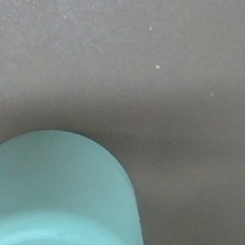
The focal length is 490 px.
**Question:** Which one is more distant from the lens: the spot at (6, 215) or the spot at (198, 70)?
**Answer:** spot at (198, 70)

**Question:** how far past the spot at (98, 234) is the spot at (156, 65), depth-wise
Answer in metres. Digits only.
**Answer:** 0.078

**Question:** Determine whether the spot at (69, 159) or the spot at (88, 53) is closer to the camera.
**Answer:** spot at (69, 159)

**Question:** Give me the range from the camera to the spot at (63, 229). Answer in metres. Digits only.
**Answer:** 0.122

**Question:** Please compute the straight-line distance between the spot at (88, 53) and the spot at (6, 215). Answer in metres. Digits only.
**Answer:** 0.092

